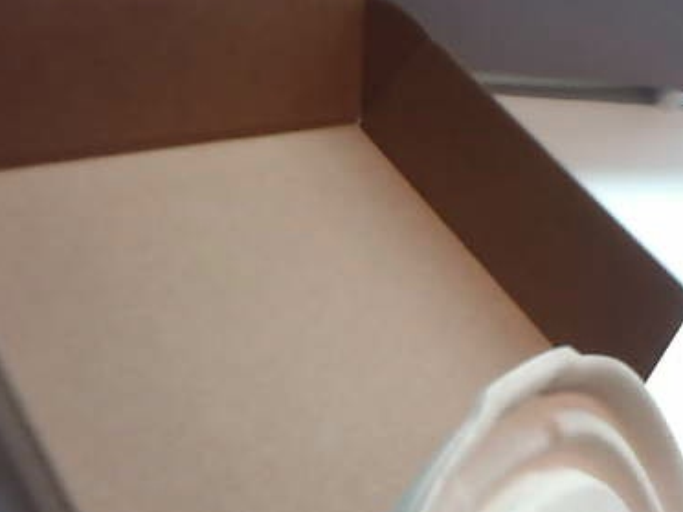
(1) closer to camera: the spot at pixel (173, 248) or the spot at pixel (461, 206)?
Options: the spot at pixel (173, 248) | the spot at pixel (461, 206)
Solution: the spot at pixel (173, 248)
(2) What's the distance from my viewpoint to the spot at pixel (263, 404)?
Options: 12.9 cm | 27.2 cm
Solution: 27.2 cm
(3) In three-dimensional space, how far apart are the spot at pixel (511, 180) and the spot at pixel (254, 208)?
Options: 10.5 cm | 21.3 cm
Solution: 10.5 cm
(4) what depth is the spot at pixel (511, 180) at
Options: 34.2 cm | 51.5 cm | 22.7 cm | 77.6 cm
Solution: 34.2 cm
(5) Depth estimate for the spot at pixel (254, 208), please.
Options: 34.1 cm | 22.2 cm
Solution: 34.1 cm
(6) depth from camera for the spot at pixel (217, 199)
Options: 19.2 cm | 11.0 cm | 6.2 cm | 33.8 cm
Solution: 33.8 cm
(7) How far from the camera would you say the spot at pixel (557, 169) is?
Options: 51.5 cm | 32.7 cm
Solution: 32.7 cm
